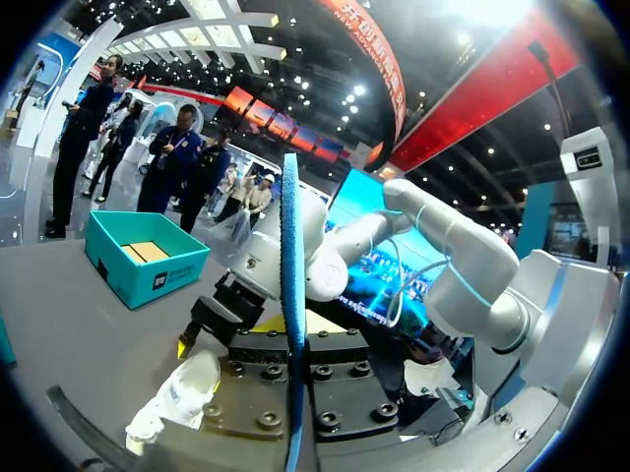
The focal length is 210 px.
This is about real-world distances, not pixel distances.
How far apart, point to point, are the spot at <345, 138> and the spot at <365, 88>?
2.24 m
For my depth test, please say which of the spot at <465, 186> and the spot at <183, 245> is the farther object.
The spot at <465, 186>
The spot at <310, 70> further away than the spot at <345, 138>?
No
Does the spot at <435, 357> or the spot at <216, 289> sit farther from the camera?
The spot at <435, 357>
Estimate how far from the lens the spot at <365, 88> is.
3.60 m
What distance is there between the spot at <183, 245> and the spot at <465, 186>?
6.41 m
